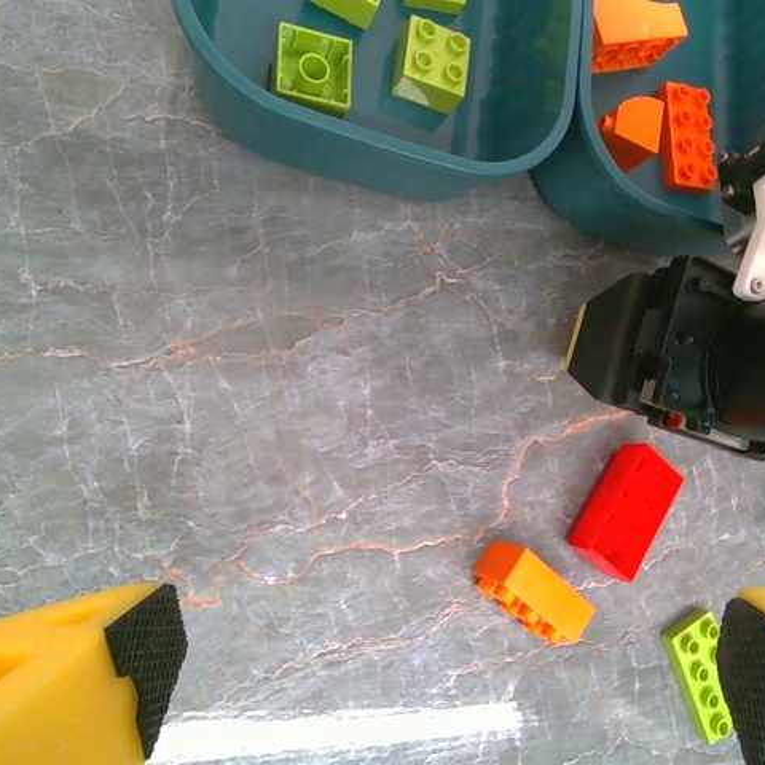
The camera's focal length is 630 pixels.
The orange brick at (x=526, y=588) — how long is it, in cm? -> Best guess, 5.5 centimetres.
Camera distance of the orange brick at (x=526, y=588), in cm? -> Somewhere near 27.5 centimetres.
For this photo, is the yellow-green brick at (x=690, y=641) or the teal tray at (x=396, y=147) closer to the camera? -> The teal tray is closer.
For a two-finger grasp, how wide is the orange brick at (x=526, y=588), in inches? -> The orange brick at (x=526, y=588): about 1.1 inches.
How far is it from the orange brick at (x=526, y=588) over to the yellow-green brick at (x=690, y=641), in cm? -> I get 12.1 centimetres.
